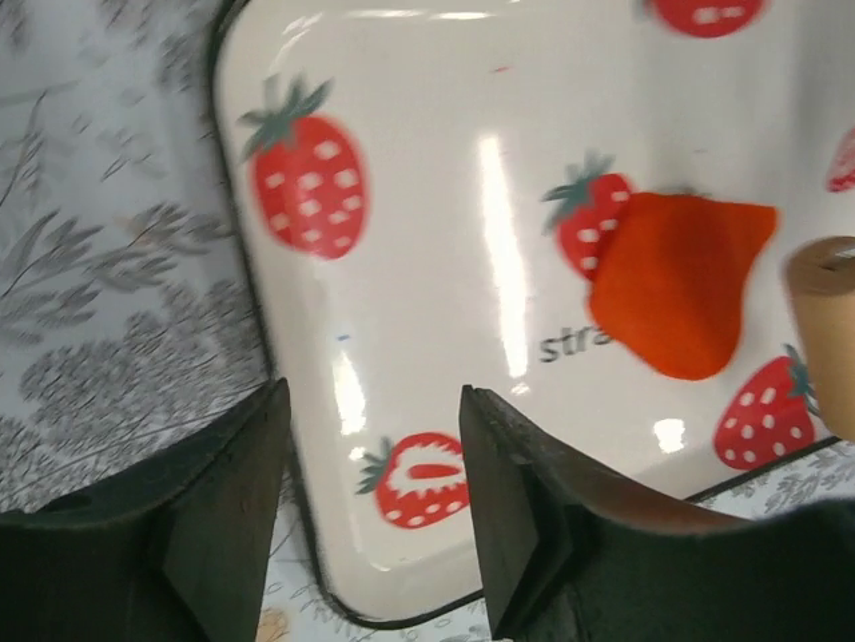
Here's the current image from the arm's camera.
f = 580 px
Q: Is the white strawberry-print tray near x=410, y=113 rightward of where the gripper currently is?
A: Yes.
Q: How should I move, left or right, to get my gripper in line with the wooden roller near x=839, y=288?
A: Going by the photo, right.
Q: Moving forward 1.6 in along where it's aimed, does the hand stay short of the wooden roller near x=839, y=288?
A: Yes.
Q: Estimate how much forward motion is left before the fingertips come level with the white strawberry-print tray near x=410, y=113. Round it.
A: 0.12 m from the fingertips.
